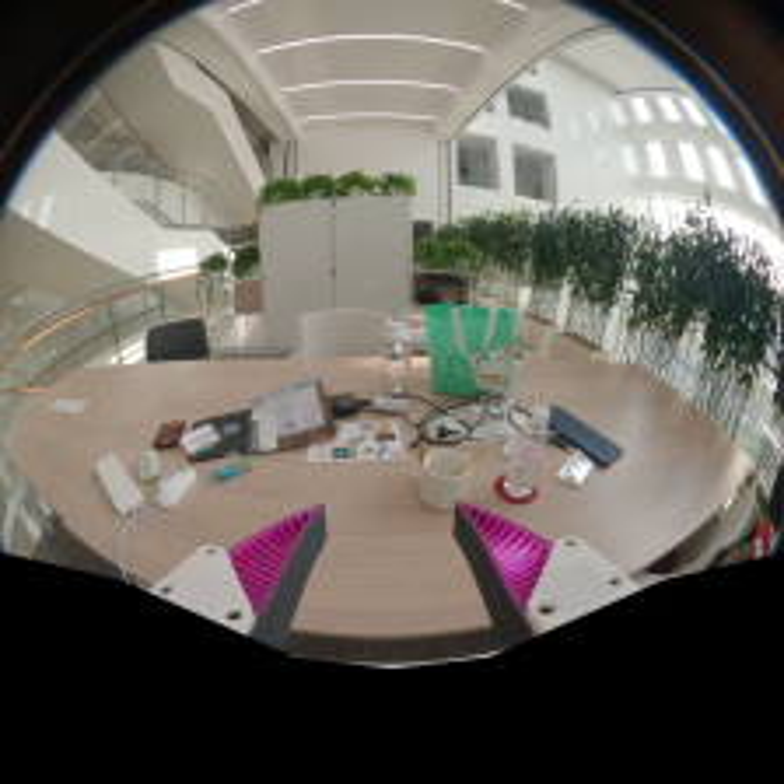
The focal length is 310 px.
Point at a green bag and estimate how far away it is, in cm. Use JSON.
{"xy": [470, 344], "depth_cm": 82.3}
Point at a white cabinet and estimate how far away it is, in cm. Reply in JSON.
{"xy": [334, 253], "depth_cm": 277.7}
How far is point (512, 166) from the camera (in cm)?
530.9
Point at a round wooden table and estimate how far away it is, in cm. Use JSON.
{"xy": [369, 526], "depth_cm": 46.5}
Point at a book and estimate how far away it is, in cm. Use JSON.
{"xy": [288, 418], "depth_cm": 71.9}
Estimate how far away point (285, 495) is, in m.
0.52
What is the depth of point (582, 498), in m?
0.49
